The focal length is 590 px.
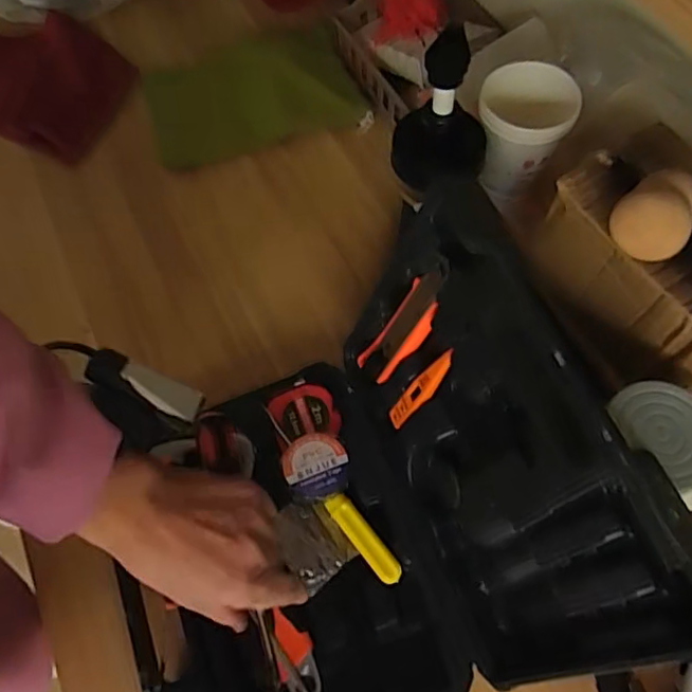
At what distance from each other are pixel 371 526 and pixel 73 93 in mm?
592

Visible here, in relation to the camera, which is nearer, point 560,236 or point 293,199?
point 560,236

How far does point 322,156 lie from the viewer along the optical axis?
2.101 ft

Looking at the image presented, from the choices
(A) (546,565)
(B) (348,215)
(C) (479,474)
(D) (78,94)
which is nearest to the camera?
(A) (546,565)

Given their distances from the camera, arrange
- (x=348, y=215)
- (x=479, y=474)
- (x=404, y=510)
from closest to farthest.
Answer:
(x=479, y=474), (x=404, y=510), (x=348, y=215)

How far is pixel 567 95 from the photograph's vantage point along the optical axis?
416 mm

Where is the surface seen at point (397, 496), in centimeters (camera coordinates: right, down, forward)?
(4.0, 11.7, 46.1)

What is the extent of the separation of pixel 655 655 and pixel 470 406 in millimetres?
163

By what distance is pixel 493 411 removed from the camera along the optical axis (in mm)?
358

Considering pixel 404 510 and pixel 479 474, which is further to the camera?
pixel 404 510

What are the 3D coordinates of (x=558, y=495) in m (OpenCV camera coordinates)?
(0.114, 0.080, 0.316)

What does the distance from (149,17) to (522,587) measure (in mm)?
778

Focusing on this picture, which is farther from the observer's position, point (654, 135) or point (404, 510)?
point (404, 510)

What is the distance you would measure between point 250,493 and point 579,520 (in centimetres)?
20.0

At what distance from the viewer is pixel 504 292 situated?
315 mm

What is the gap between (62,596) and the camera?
1.604 feet

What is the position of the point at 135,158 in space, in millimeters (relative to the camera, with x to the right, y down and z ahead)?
(-227, -204, 648)

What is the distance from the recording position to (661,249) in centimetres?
30.6

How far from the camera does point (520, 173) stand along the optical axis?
1.401 ft

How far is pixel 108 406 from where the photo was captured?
35.2cm

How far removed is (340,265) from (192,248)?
0.162m

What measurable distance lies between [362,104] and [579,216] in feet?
1.286

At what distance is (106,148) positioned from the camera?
2.151ft
